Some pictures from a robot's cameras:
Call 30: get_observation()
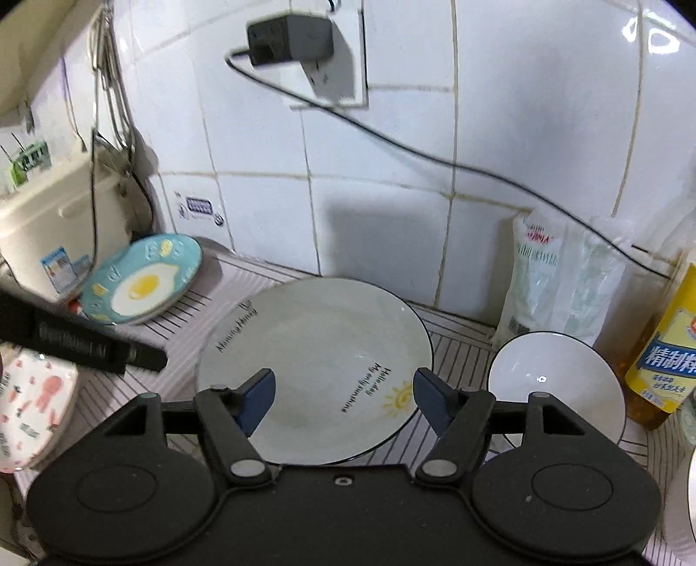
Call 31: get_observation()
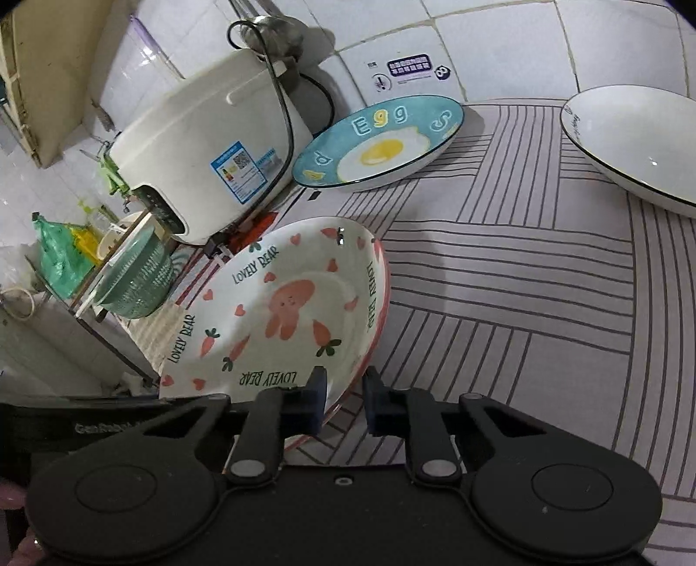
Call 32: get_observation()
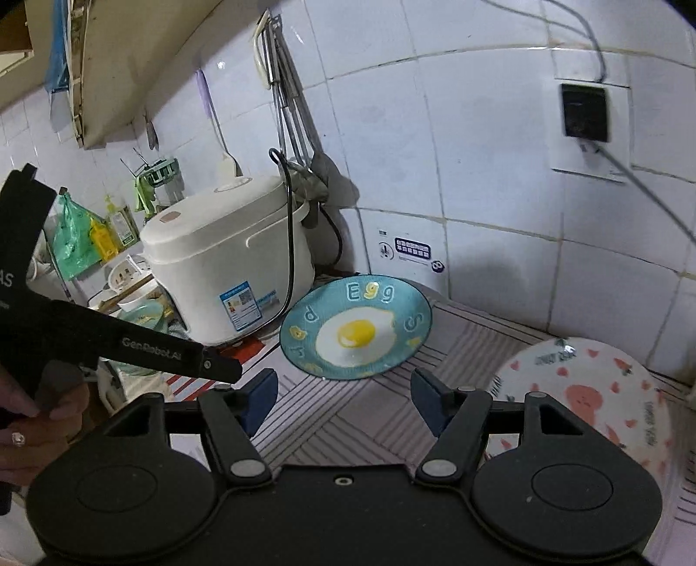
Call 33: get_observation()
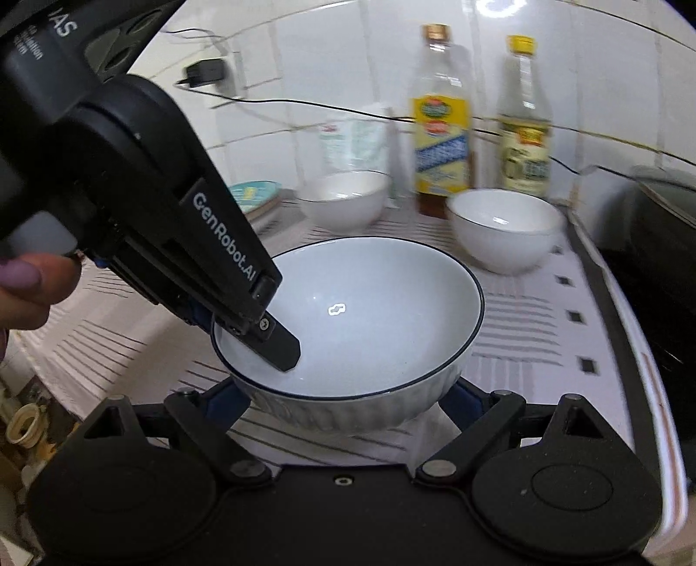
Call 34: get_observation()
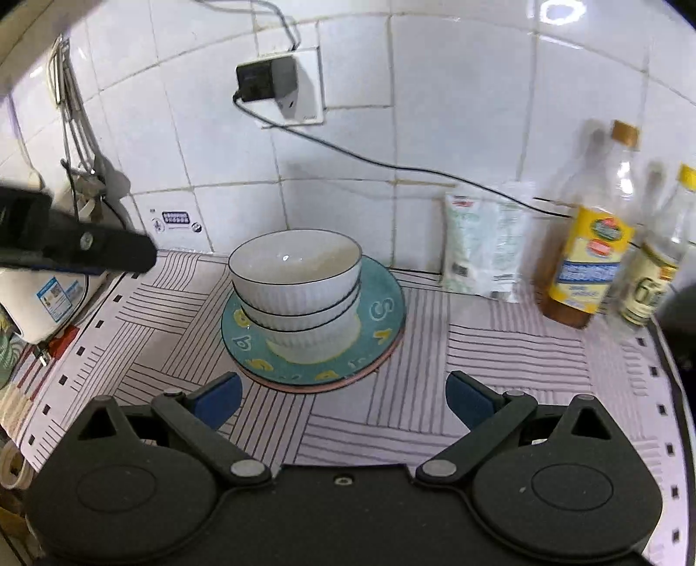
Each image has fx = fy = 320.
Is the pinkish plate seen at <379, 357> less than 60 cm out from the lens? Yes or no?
Yes
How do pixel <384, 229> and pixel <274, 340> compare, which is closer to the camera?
pixel <274, 340>
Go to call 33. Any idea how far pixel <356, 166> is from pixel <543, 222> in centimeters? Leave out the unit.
26.4
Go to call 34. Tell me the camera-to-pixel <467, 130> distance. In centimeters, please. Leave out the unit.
29.5
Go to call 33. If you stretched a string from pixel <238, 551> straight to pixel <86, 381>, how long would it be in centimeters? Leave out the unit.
32.2
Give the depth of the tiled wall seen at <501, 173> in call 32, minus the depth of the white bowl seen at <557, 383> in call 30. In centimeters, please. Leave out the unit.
9.5
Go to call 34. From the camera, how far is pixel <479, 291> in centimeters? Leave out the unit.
37.3
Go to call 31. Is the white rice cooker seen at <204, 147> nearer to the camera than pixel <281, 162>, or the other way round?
white rice cooker seen at <204, 147>
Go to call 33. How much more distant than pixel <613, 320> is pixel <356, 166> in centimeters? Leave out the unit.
21.2
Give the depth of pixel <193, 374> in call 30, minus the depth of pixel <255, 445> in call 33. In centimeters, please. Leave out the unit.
9.1
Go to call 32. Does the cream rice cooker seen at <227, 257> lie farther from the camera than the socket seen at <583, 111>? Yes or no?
Yes
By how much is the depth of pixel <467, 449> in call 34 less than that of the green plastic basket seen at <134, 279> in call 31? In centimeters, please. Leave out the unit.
28.6
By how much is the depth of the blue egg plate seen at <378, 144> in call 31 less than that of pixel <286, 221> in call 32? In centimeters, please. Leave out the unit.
9.5
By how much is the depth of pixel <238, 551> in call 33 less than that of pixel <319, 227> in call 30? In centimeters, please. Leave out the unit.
33.4
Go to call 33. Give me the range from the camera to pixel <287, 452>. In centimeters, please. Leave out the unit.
17.3
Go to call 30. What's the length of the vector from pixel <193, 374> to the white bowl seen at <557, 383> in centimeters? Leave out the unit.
32.2
